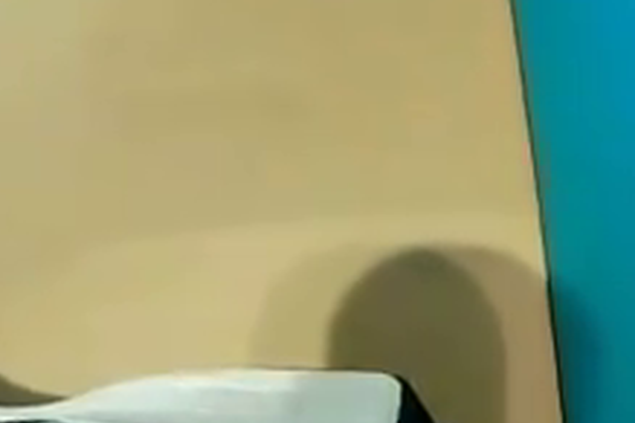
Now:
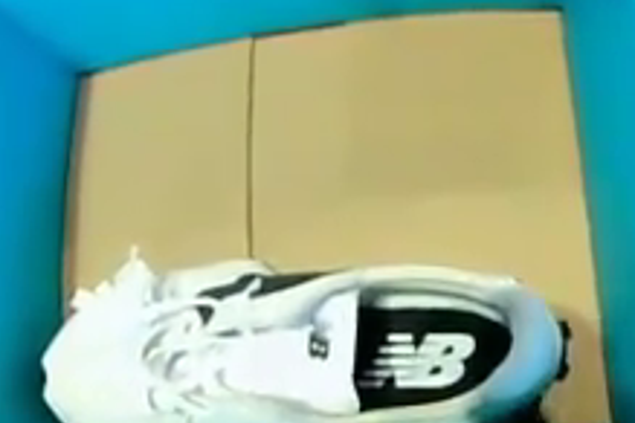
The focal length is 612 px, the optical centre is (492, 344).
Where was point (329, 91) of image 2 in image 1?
[72, 34]
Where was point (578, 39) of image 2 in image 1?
out of view
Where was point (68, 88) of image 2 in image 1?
out of view
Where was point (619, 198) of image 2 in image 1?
out of view
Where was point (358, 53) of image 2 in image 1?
out of view
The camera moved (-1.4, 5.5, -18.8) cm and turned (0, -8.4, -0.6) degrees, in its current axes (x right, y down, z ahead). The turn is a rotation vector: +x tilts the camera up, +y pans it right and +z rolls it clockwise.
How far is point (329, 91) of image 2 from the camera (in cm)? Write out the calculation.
Match in image 1: (72, 34)
Lens distortion: too large to triangulate
Depth by eye ≈ 36.1 cm
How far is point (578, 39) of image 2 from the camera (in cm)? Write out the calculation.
Match in image 1: out of view, so can't triangulate
Depth by eye ≈ 34.3 cm
